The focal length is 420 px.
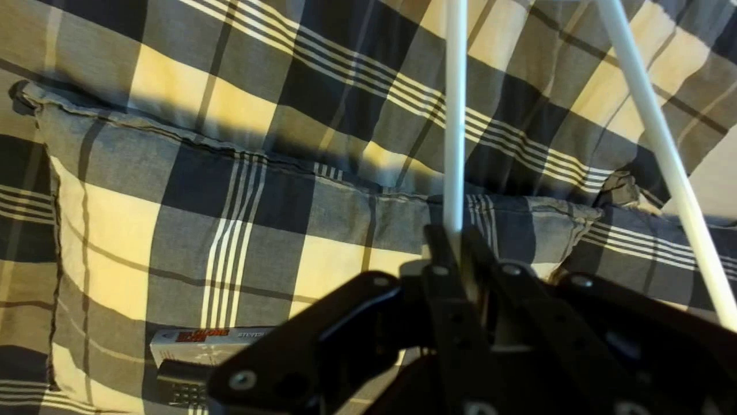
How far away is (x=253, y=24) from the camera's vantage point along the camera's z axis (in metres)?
0.47

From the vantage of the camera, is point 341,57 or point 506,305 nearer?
point 506,305

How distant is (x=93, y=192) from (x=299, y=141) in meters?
0.23

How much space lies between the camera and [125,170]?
0.42 meters

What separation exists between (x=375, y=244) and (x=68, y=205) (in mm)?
338

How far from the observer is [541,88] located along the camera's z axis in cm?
57.7

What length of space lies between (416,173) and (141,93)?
1.180 ft

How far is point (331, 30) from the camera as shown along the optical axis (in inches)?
19.12

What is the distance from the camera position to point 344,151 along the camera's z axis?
1.850 ft

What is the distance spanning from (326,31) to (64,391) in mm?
618

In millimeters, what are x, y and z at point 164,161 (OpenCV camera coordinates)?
(-216, -49, 440)

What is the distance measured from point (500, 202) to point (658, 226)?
0.33 m

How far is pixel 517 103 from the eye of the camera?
1.921ft

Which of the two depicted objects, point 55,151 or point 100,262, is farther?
point 100,262

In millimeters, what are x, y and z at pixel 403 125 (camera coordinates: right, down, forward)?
(42, -113, 570)

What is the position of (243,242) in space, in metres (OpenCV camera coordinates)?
(-0.141, 0.037, 0.464)

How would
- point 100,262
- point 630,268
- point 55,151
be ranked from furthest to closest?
point 630,268 → point 100,262 → point 55,151

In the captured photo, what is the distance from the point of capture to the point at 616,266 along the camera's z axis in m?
0.69

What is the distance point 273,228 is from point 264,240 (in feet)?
0.05

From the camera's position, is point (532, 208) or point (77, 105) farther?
point (532, 208)

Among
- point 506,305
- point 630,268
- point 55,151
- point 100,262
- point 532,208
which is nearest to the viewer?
point 506,305

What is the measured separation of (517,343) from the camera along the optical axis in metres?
0.10

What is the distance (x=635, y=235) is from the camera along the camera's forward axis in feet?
2.25
